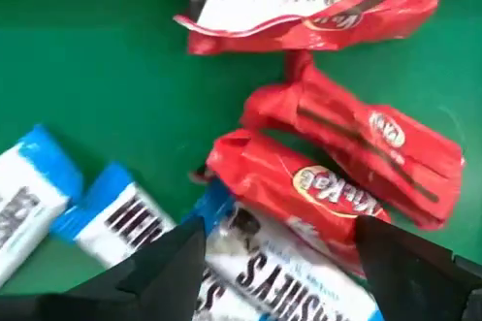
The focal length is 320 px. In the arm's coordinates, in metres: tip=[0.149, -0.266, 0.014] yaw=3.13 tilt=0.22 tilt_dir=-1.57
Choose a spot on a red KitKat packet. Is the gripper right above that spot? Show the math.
Red KitKat packet: pixel (273, 178)
Where the gripper would land: (287, 229)
Offset right in the picture ≈ -0.005 m
Offset up in the picture ≈ 0.018 m
Picture right, in the arm's axes = (cos(yaw), sin(yaw)) = (cos(3.13), sin(3.13)) = (-1.000, 0.012)
Picture up, in the arm's axes = (-sin(yaw), cos(yaw)) = (-0.012, -1.000)
Move = offset right · picture right + offset up · picture up = -0.005 · (-1.000, 0.012) + 0.018 · (-0.012, -1.000) = (0.005, -0.018) m
New position = tip + move = (0.149, -0.266) + (0.005, -0.018) = (0.154, -0.284) m
Length of the move = √(0.005² + (-0.018)²) = 0.019 m
Lined up (within 0.02 m)? 0.019 < 0.02, so yes
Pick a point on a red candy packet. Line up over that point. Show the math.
Red candy packet: pixel (252, 25)
Where the gripper would land: (287, 229)
Offset right in the picture ≈ -0.013 m
Offset up in the picture ≈ 0.067 m
Picture right, in the arm's axes = (cos(yaw), sin(yaw)) = (cos(3.13), sin(3.13)) = (-1.000, 0.012)
Picture up, in the arm's axes = (-sin(yaw), cos(yaw)) = (-0.012, -1.000)
Move = offset right · picture right + offset up · picture up = -0.013 · (-1.000, 0.012) + 0.067 · (-0.012, -1.000) = (0.012, -0.067) m
New position = tip + move = (0.149, -0.266) + (0.012, -0.067) = (0.161, -0.333) m
Length of the move = √(0.012² + (-0.067)²) = 0.068 m
Already lined up (within 0.02 m)? 0.068 ≥ 0.02, so no
